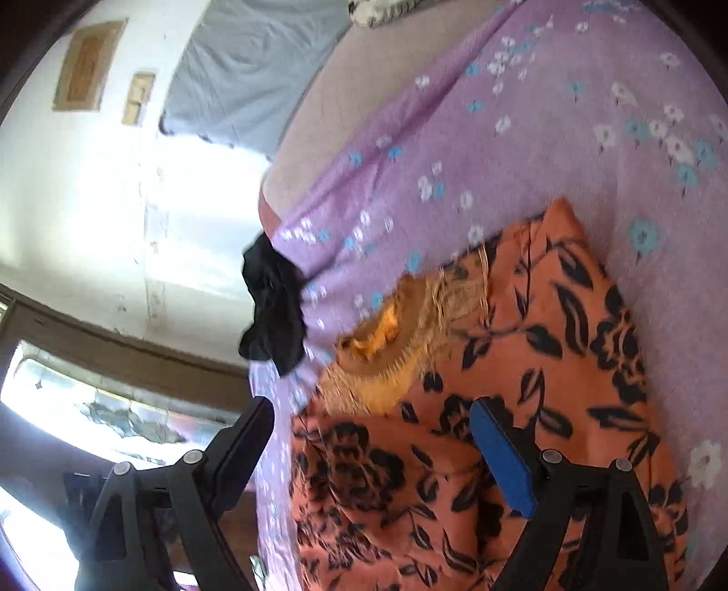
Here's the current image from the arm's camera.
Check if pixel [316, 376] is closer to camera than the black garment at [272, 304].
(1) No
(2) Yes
2
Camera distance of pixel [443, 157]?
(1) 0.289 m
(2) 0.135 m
1
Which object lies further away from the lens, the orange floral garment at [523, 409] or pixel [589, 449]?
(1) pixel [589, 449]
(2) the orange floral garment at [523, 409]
2
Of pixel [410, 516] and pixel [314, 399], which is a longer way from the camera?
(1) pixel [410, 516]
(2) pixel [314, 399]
2
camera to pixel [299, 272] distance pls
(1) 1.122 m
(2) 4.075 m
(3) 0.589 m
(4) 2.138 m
3
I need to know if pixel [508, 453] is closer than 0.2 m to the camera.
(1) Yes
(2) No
1
